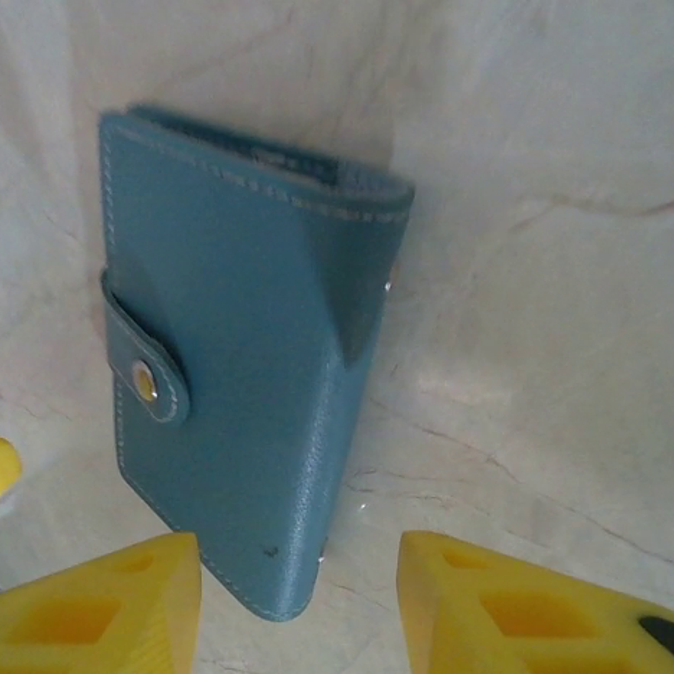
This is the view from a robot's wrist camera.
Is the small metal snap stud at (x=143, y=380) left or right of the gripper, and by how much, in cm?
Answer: left 3.4 cm
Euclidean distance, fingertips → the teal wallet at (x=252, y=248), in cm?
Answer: 5.3 cm
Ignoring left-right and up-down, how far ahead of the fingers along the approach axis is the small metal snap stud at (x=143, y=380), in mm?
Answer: 42 mm
